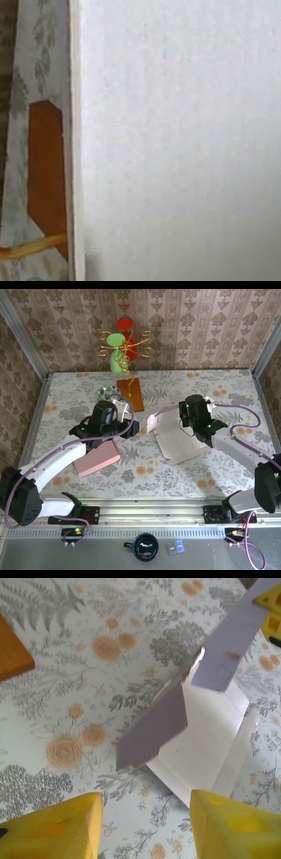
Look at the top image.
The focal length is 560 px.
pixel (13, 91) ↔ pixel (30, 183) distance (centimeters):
10
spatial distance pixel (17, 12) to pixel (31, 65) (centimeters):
5
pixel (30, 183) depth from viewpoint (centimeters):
51
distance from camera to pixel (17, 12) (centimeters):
49
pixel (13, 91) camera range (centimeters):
54
